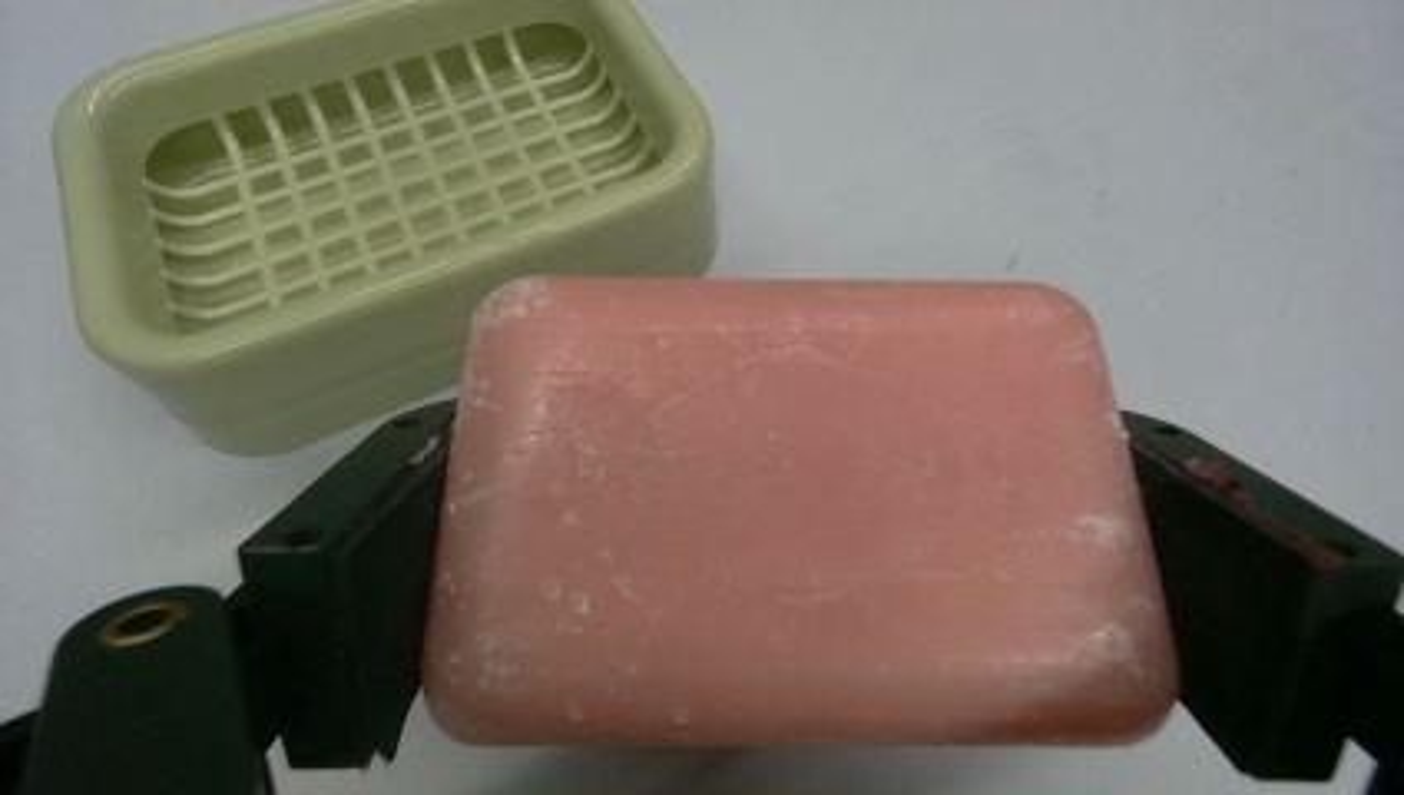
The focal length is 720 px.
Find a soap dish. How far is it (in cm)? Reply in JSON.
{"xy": [362, 157], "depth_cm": 16.7}
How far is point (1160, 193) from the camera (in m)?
0.185
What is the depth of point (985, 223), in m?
0.180
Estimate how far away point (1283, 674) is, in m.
0.063
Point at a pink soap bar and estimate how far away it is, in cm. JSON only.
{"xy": [796, 541], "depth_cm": 6.9}
